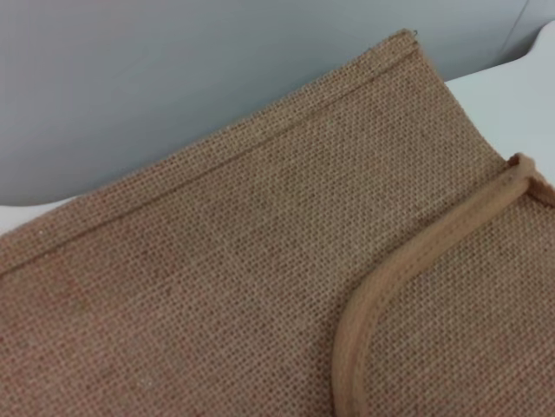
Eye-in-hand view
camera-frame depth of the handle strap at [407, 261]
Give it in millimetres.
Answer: 206
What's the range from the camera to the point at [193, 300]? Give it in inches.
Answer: 7.6
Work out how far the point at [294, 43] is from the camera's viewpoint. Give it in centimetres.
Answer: 26.7
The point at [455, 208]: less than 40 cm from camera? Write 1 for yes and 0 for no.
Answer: 1
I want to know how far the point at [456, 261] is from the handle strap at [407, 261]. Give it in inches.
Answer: 0.9
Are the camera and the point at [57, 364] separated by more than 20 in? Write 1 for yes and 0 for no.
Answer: 0
